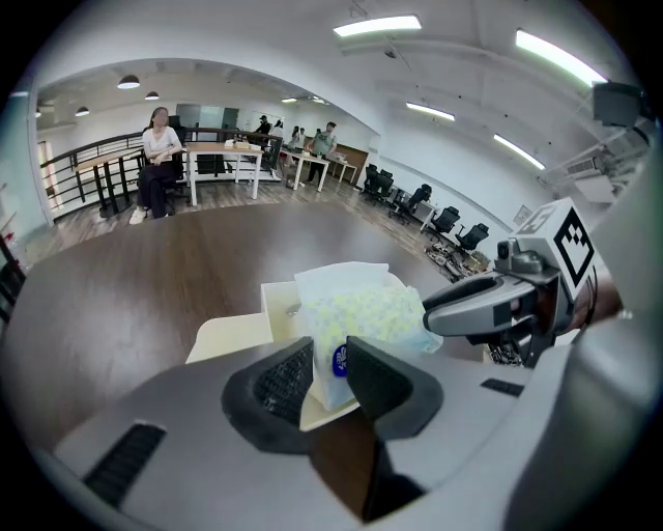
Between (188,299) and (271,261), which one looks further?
(271,261)

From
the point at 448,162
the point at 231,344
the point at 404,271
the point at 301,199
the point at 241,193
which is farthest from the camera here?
the point at 448,162

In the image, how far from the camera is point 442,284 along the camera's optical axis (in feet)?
1.524

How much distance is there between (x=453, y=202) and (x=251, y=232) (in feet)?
17.449

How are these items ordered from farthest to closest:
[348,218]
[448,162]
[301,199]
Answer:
[448,162] → [301,199] → [348,218]

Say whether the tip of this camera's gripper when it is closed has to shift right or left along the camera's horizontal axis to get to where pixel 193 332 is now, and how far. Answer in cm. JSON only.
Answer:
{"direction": "left", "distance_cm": 19.9}

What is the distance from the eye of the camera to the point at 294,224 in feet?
1.548

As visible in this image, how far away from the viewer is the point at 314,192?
11.190ft

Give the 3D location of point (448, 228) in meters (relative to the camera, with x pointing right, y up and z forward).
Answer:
(3.025, 0.869, 3.445)

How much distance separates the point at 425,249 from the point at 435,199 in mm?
2189

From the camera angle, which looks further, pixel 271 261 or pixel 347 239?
pixel 347 239

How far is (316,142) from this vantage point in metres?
3.127

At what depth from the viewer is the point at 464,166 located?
10.237ft

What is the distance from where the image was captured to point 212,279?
24.0 cm

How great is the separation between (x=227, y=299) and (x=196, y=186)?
10.111ft

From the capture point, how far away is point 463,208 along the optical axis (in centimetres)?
359.3

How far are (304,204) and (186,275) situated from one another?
49.6 cm

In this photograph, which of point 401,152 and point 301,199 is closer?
point 301,199

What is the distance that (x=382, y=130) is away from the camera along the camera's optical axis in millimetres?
4091

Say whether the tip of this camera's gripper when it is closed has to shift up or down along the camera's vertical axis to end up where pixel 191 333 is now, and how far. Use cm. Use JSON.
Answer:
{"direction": "down", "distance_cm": 4.5}

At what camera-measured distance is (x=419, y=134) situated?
3.524m

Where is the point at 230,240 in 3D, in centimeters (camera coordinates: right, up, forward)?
(-23.6, 5.2, 33.1)

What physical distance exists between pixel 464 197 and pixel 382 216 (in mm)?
2598

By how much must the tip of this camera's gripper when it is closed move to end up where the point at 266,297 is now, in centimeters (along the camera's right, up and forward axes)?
(-7.0, 2.0, 3.3)

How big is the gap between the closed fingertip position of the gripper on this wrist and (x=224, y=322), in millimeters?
126

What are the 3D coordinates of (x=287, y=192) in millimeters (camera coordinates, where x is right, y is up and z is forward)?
(-853, 1382, 2883)

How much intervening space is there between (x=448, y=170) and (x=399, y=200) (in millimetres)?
1801
